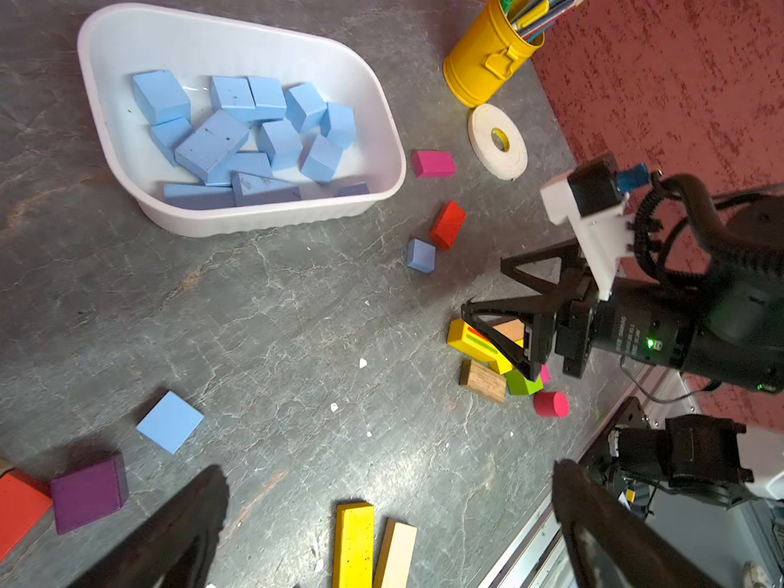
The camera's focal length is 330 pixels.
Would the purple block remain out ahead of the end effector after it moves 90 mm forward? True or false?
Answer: False
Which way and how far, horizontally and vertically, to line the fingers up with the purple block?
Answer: 178 mm to the left and 98 mm down
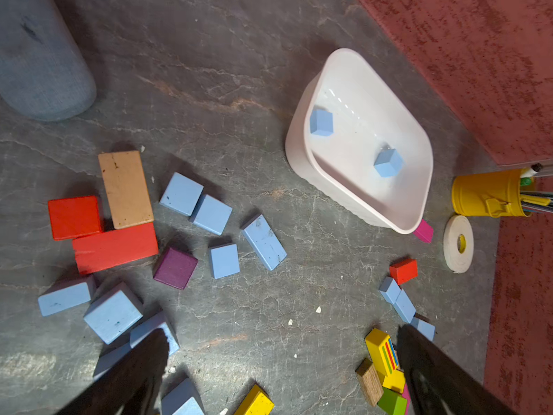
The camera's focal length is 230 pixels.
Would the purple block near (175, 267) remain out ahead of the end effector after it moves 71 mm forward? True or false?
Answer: True
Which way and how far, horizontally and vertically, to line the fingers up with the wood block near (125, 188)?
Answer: 133 mm to the left and 11 mm up
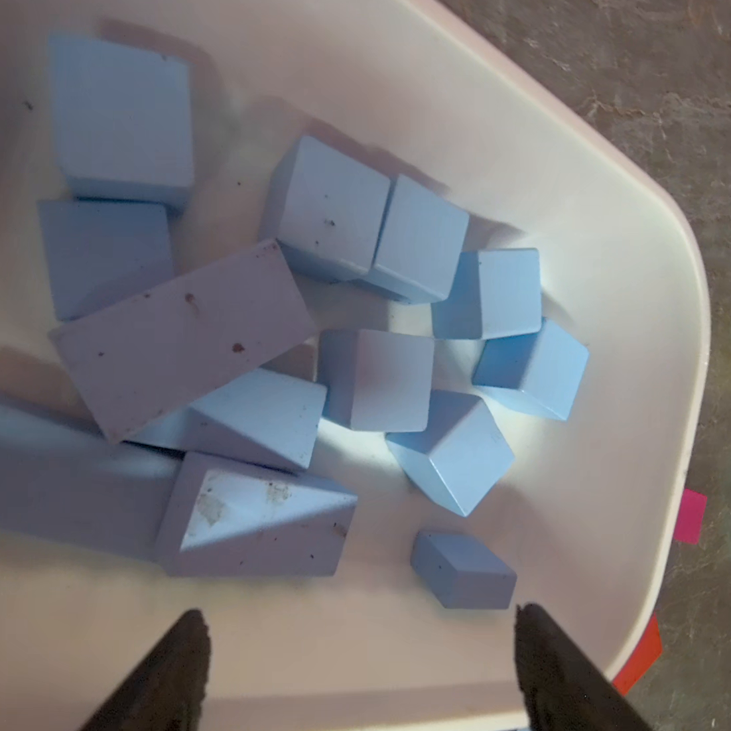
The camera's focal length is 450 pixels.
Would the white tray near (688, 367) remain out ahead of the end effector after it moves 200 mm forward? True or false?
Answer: False
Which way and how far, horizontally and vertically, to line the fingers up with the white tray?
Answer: 120 mm to the right and 17 mm up
